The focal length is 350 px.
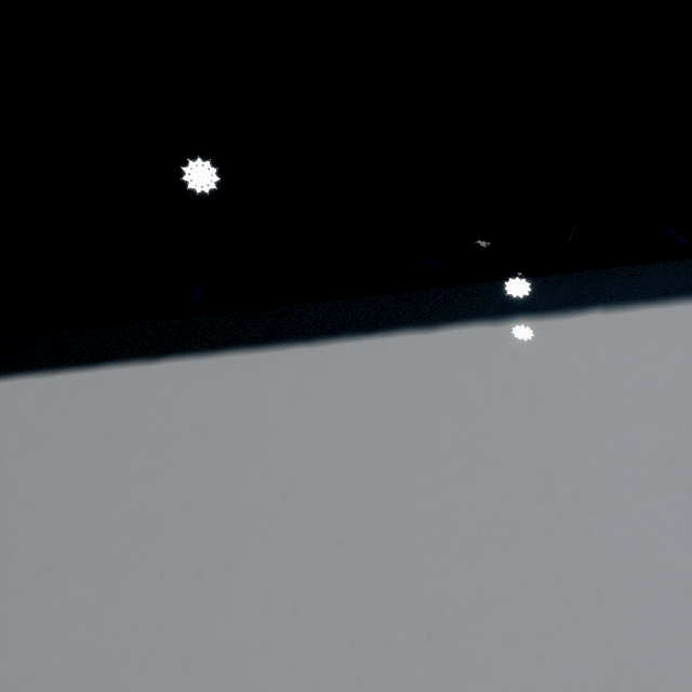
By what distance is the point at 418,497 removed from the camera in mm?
2248

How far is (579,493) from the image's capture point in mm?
2164

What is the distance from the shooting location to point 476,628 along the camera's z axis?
181cm

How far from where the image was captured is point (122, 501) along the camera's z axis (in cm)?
241

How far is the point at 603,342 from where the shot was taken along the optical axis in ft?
9.43

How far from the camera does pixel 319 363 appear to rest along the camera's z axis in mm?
3031

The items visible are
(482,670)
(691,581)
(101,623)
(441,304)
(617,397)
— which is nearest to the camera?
(482,670)

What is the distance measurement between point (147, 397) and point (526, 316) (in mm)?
3414

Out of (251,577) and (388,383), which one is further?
(388,383)

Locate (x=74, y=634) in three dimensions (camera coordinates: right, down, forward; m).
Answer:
(-1.54, 1.63, 1.96)

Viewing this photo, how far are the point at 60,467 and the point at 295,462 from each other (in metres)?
1.82

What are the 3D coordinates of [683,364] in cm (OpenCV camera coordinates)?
(261, 15, 267)

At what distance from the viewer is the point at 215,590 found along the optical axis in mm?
2025

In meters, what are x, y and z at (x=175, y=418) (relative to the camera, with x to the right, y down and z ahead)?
(-1.38, 0.59, 2.80)

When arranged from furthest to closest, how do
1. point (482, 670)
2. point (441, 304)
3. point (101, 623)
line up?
1. point (441, 304)
2. point (101, 623)
3. point (482, 670)

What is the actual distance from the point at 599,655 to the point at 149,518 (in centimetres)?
266

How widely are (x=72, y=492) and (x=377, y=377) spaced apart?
2.40 meters

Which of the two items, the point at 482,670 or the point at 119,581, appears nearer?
the point at 482,670

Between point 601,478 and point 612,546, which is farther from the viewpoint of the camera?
point 601,478

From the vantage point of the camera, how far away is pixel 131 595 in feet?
6.75

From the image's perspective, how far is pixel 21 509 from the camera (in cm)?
246

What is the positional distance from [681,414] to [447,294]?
1.95 meters

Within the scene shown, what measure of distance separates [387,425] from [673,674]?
183 cm
